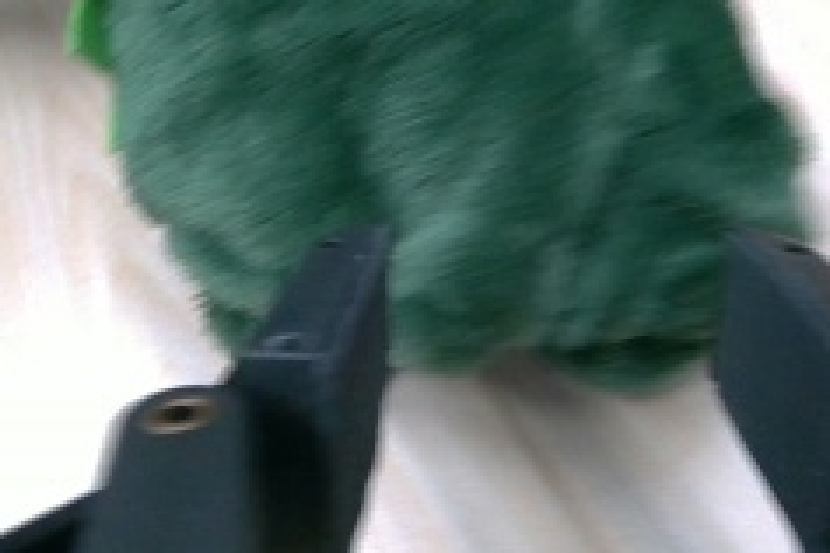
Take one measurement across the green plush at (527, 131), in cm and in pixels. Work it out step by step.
Real size: about 11.7 cm
Edge pixels: (118, 135), (791, 129)
Size in the image = sqrt((791 - 118)^2 + (135 - 129)^2) = 673 px
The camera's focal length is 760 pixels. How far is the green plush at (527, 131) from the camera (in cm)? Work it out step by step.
Depth = focal length * real size / size in the image = 760 * 11.7 / 673 = 13.2 cm
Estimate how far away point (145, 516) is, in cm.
5.5
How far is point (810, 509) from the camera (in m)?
0.075
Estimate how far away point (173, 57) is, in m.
0.118
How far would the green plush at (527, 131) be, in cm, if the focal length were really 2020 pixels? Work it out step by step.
Depth = focal length * real size / size in the image = 2020 * 11.7 / 673 = 35.1 cm
